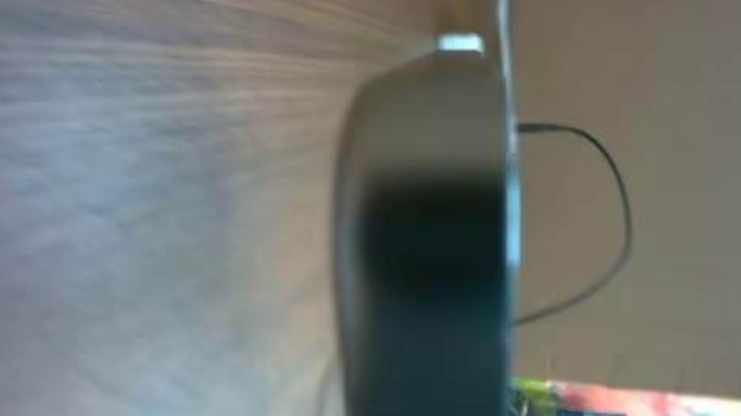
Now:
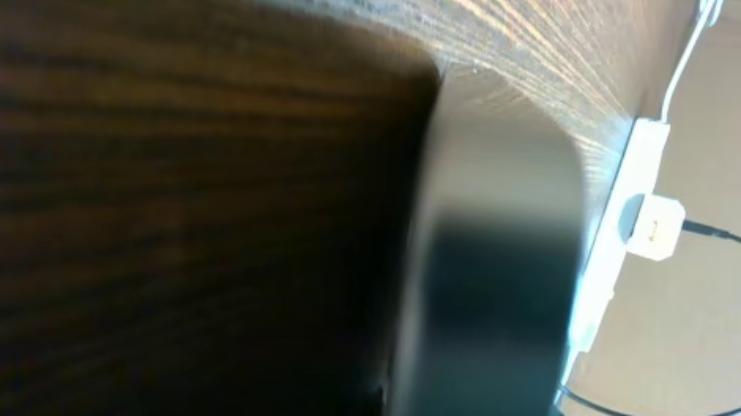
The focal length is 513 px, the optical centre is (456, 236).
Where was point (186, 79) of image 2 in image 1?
on the gripper
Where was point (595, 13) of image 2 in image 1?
out of view
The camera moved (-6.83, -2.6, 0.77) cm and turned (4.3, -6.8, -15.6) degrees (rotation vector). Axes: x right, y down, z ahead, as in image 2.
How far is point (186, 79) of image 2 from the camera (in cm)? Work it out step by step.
In image 1: it moves with the camera, so can't triangulate
Depth ~ 4.2 cm
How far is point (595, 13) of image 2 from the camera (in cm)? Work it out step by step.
In image 1: out of view, so can't triangulate
Depth ~ 16.2 cm
